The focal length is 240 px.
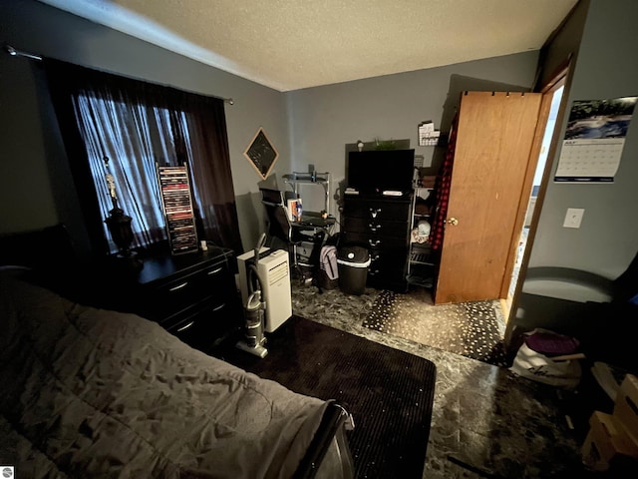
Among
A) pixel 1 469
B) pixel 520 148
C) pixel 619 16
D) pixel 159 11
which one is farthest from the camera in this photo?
pixel 520 148

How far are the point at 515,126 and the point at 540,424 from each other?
2.20 metres

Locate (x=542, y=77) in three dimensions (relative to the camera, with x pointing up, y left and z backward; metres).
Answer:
(1.43, -1.97, -2.09)

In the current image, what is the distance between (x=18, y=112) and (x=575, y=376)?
3.75 meters

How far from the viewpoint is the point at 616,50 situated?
128 cm

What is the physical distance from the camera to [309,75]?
2703 mm

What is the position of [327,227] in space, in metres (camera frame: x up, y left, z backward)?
(0.16, -0.11, -2.98)

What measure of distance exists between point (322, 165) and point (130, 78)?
2.15m

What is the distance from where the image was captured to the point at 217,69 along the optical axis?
241 cm

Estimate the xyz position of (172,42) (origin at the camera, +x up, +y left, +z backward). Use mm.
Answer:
(1591, 1180, -1923)

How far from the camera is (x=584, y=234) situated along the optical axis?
1.51 meters

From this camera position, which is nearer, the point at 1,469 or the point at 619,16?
the point at 1,469

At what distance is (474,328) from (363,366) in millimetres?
1145

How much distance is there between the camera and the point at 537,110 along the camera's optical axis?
6.61 feet

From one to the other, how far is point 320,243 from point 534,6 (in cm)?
276

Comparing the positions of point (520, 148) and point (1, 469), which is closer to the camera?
point (1, 469)

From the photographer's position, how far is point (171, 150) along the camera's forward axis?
6.87 feet

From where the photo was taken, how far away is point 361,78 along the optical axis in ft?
9.30

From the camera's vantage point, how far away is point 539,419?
1.40 metres

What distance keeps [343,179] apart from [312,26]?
5.70 ft

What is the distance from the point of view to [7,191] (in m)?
1.39

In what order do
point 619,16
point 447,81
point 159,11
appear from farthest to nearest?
point 447,81, point 159,11, point 619,16

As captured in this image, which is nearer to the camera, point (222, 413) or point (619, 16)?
point (222, 413)
